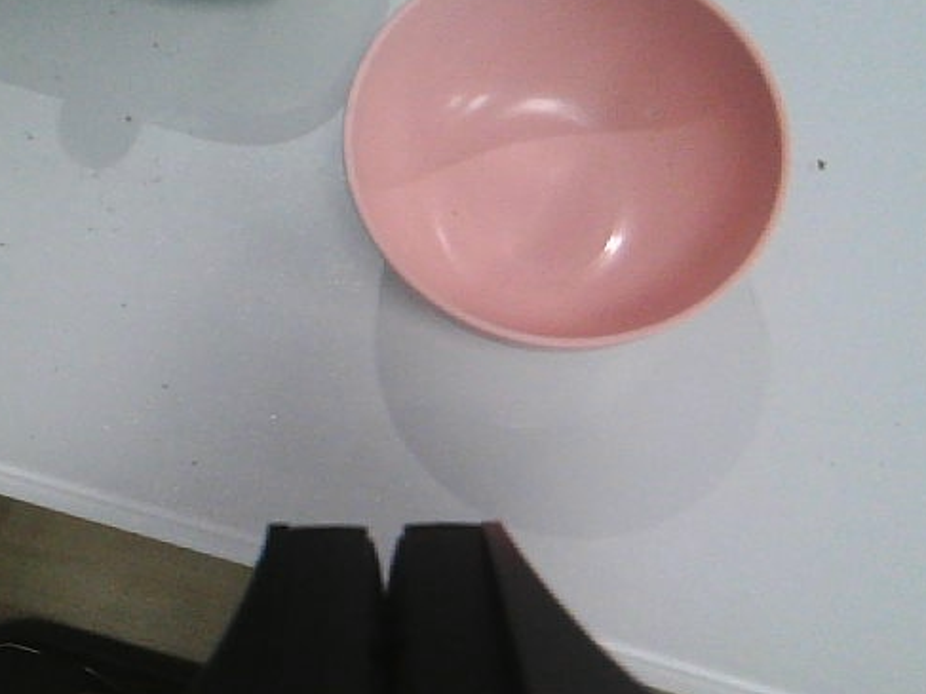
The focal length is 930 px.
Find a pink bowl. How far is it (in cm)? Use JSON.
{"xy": [567, 128], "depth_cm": 34.5}
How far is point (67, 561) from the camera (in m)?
1.069
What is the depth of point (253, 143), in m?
0.355
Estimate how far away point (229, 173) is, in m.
0.352
